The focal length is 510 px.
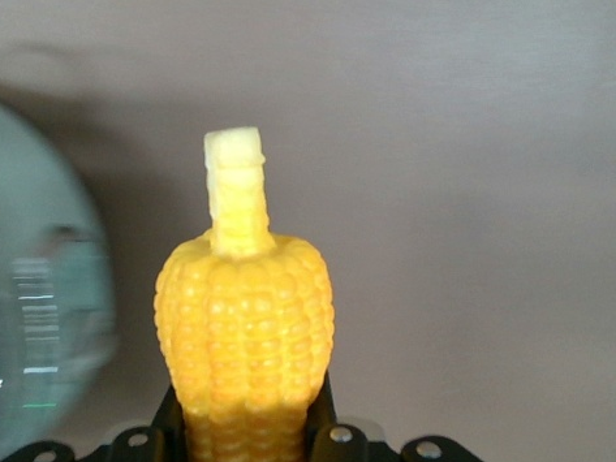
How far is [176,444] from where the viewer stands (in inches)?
4.92

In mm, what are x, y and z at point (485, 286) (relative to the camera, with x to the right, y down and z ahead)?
(125, 39, 363)

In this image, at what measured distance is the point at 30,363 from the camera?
0.810 feet

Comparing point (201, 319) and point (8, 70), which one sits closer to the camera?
point (201, 319)

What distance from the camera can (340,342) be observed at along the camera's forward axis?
370mm

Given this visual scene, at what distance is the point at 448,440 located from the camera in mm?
114

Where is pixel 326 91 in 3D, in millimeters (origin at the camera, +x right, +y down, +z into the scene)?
(11, -89, 319)

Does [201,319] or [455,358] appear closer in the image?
[201,319]

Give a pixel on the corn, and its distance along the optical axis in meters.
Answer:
[245, 376], 0.122 meters

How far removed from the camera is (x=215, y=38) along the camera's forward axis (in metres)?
0.31

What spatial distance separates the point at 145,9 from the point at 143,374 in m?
0.25

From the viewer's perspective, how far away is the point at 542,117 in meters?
0.33

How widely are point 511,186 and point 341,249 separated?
0.12 metres

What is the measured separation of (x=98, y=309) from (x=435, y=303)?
0.23 metres

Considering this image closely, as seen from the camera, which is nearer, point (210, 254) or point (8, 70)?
point (210, 254)

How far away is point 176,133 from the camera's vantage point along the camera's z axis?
1.061 feet

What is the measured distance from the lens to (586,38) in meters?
0.32

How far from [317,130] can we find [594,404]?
294 mm
